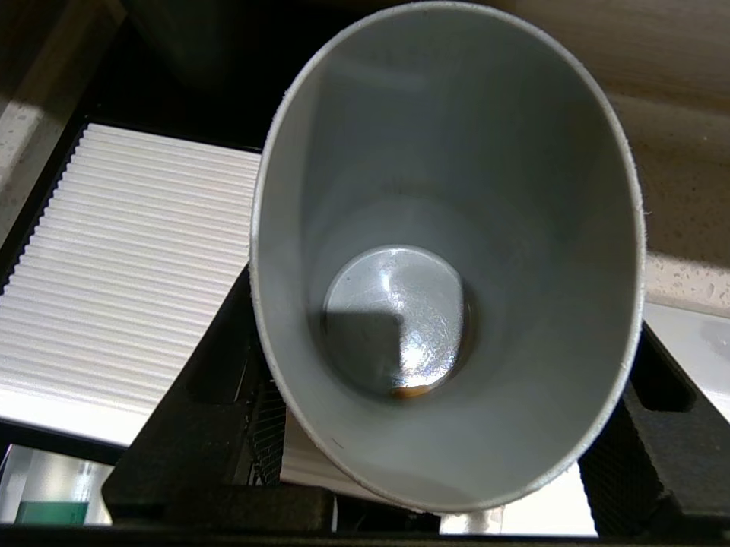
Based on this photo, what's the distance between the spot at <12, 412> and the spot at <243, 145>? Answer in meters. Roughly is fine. 0.15 meters
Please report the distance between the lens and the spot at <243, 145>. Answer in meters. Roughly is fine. 0.25 meters
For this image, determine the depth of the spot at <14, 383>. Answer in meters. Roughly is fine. 0.20 meters
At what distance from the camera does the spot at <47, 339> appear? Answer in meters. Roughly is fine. 0.21 meters
